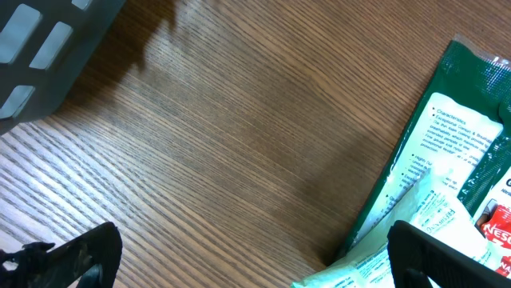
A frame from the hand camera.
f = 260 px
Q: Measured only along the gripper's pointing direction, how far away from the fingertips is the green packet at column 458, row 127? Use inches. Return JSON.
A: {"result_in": 3.7}
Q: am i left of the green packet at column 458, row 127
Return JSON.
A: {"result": true}
